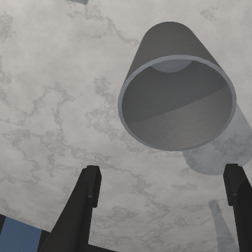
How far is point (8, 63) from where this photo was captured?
29.8 cm

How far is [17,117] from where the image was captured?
35.3 cm

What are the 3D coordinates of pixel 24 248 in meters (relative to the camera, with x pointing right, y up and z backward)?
(-0.539, -0.619, -1.210)

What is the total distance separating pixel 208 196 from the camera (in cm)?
44.4

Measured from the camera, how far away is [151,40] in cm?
21.3

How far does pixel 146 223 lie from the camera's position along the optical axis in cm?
51.5

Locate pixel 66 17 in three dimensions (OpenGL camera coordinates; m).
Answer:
(-0.064, 0.113, -0.259)

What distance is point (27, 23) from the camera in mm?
265

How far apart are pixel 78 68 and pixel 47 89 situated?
52 mm

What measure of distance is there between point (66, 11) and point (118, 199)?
32.8 centimetres

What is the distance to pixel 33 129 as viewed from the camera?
36.5cm

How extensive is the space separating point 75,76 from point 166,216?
1.080 feet

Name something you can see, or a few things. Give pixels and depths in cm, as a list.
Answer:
- cup (175, 92): 26.6 cm

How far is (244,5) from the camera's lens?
0.233 metres
